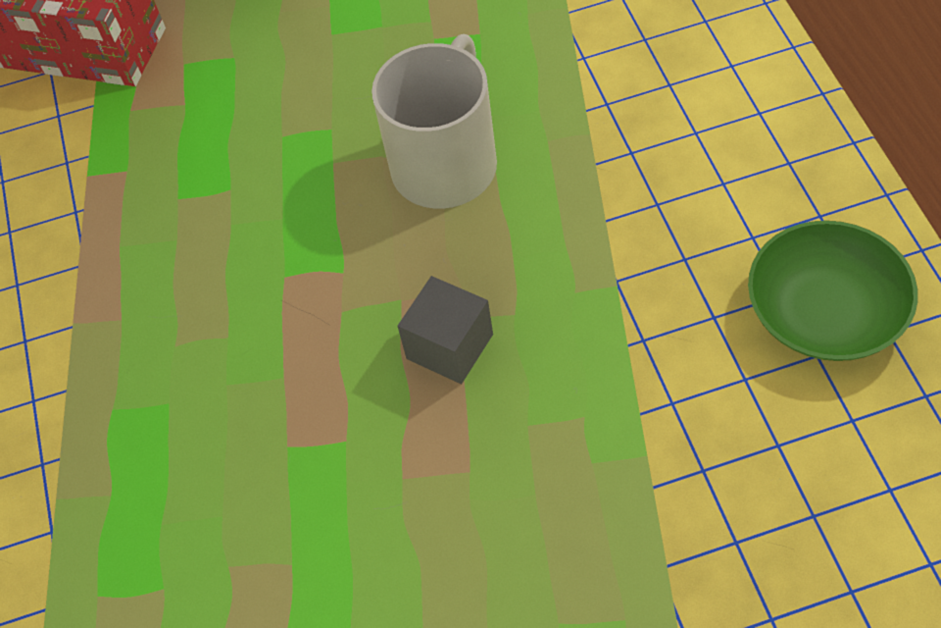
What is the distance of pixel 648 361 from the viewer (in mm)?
869

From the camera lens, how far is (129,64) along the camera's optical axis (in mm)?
1033

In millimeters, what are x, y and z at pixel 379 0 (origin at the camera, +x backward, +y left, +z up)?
(-1075, 77, 265)

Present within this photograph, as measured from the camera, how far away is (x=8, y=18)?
101.3 cm

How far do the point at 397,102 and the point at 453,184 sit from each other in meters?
0.078

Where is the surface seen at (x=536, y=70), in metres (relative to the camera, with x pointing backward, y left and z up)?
(-1.017, -0.053, 0.195)

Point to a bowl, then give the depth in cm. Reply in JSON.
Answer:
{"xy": [832, 290], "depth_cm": 88.0}

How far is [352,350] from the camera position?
0.895 m

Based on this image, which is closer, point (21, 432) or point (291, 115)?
point (21, 432)

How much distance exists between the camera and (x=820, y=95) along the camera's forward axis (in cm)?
97.7

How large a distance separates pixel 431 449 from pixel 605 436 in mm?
116

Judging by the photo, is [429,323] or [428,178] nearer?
[429,323]

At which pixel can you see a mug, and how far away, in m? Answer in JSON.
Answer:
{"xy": [431, 101], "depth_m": 0.969}

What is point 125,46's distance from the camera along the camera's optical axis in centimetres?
102.2

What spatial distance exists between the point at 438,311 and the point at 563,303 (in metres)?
0.099

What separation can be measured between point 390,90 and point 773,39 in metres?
0.314

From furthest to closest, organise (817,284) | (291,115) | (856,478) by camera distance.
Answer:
1. (291,115)
2. (817,284)
3. (856,478)

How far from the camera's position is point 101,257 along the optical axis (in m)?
0.959

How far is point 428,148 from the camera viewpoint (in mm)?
894
